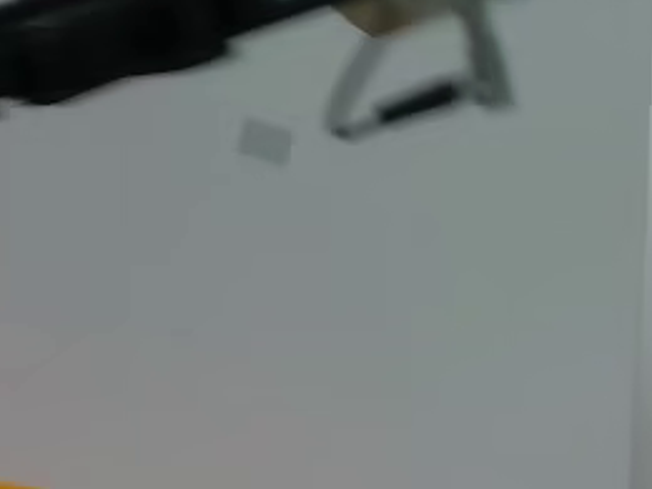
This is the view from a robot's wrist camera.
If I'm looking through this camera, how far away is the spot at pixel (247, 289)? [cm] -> 83.6 centimeters
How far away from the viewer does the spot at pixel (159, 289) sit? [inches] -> 33.3 inches
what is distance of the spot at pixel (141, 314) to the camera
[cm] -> 85.0 centimeters
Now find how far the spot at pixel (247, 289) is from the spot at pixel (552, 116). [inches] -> 7.4 inches
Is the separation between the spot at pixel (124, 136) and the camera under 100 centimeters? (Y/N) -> Y
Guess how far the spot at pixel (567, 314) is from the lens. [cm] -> 80.0 centimeters
